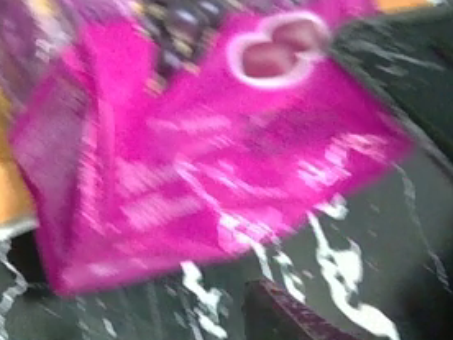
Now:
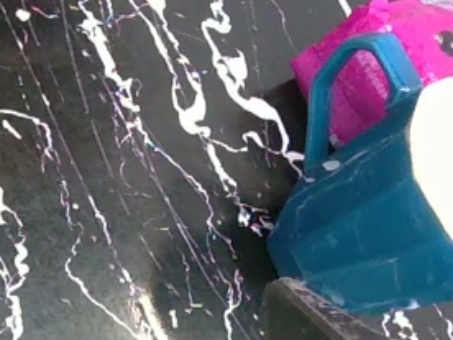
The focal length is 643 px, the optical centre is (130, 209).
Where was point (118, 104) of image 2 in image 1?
[198, 325]
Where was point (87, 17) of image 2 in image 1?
hidden
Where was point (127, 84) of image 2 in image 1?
[214, 298]
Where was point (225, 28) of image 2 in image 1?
[338, 210]
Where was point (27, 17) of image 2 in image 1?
hidden
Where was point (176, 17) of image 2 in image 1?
hidden
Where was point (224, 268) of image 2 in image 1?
out of view
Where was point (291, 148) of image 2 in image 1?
out of view
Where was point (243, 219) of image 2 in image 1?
out of view
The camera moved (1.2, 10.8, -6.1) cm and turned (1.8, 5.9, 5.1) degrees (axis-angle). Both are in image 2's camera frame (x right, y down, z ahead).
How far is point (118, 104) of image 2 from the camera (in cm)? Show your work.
Match in image 1: (198, 325)
Lens distortion: small
Corrected for the turn = (198, 325) rotated by (-1.8, -5.9, -5.1) degrees = (143, 342)
Shift in y = 342 - 104 = 238 px
Pixels from centre = 342 - 209 = 133 px
Depth = (focal length * move down - pixels from centre * move ahead) / shift = (643 * 10.8 - 133 * (-6.1)) / 238 = (6944.4 - (-811.3)) / 238 = 7755.7 / 238 = 32.6 cm
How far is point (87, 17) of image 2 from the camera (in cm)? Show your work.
Match in image 1: hidden, so can't triangulate
Depth ≈ 33.4 cm
